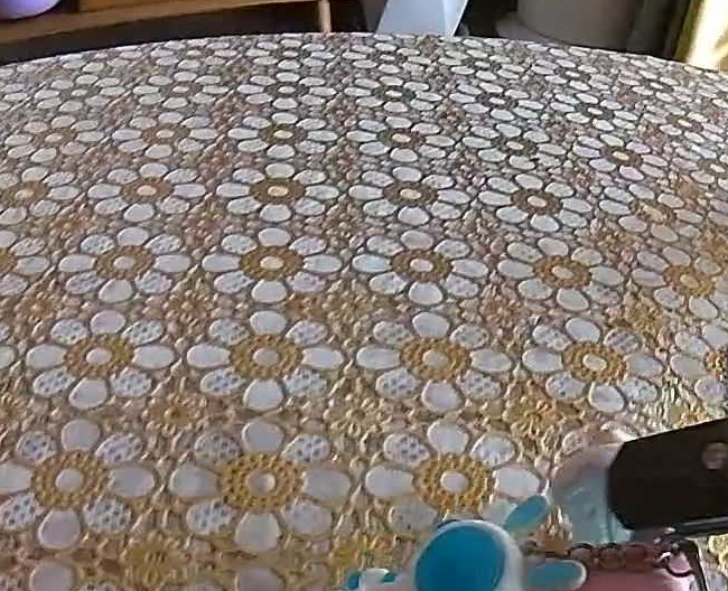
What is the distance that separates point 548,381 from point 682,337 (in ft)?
0.182

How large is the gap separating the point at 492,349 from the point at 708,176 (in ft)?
0.562

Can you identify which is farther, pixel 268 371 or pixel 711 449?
pixel 268 371

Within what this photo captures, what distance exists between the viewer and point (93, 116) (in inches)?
13.73

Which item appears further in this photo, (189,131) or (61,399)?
(189,131)

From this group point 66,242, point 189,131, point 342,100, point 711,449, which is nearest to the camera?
point 711,449

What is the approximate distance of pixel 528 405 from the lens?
228 mm

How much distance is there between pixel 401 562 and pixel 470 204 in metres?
0.159

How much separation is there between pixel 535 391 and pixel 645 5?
1.509 meters

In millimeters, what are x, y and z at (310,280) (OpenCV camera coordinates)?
(-17, -5, 264)

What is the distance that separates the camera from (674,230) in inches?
12.18

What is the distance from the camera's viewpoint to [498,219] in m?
0.301

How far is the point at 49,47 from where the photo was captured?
5.123ft

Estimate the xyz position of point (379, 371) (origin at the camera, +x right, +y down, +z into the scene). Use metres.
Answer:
(0.004, 0.021, 0.234)

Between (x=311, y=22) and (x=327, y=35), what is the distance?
1254mm

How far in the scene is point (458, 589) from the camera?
0.144 m

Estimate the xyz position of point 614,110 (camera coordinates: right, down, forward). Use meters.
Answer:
(0.120, -0.094, 0.393)

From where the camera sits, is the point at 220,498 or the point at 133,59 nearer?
the point at 220,498

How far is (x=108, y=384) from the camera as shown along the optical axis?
22.3cm

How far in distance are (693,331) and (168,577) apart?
18.2 centimetres

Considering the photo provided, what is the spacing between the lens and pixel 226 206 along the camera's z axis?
0.969 ft

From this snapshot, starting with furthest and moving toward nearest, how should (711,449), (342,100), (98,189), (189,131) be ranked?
(342,100) → (189,131) → (98,189) → (711,449)

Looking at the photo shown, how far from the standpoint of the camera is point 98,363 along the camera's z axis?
0.755 feet
